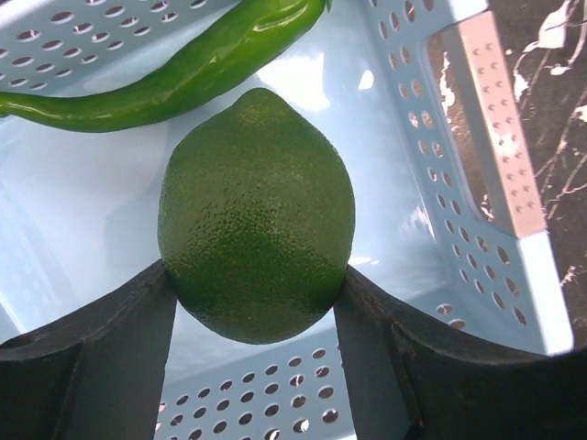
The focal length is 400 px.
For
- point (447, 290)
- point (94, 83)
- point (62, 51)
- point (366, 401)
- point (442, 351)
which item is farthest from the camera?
point (447, 290)

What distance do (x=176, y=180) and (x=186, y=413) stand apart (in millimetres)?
164

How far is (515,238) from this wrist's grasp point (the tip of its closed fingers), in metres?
0.097

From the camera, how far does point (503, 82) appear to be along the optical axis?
0.136 m

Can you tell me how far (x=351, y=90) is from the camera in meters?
0.212

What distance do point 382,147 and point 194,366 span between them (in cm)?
17.7

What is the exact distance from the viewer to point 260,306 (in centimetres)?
11.3

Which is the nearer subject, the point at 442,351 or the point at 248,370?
the point at 442,351

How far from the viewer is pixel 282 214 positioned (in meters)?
0.108

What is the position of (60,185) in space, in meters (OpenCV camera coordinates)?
(-0.134, -0.020, 0.218)

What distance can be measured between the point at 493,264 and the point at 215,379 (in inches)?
6.62

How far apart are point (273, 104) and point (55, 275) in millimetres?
191

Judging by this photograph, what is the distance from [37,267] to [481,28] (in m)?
0.255

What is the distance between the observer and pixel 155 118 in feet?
0.621

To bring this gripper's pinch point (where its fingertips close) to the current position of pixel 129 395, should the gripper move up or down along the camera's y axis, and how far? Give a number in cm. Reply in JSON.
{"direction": "down", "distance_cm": 2.3}

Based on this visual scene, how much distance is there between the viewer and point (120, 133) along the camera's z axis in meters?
0.212

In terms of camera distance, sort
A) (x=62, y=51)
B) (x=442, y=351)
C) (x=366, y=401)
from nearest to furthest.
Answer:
(x=442, y=351) < (x=366, y=401) < (x=62, y=51)

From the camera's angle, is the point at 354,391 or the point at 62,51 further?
the point at 62,51

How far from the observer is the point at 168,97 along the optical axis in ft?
0.605

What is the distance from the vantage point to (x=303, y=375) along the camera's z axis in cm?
21.7

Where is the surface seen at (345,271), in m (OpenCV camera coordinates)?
(0.017, 0.017, 0.130)

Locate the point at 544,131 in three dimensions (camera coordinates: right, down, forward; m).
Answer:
(0.137, -0.048, 0.227)

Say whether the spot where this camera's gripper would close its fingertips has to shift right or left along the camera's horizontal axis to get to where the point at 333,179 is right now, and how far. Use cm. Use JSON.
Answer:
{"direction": "right", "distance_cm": 2.6}

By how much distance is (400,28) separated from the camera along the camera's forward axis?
16.8 cm

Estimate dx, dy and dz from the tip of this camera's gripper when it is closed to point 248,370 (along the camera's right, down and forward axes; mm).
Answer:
(-13, 72, 89)

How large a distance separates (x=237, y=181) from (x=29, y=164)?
173 millimetres

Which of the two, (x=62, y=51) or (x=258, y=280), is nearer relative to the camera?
(x=258, y=280)
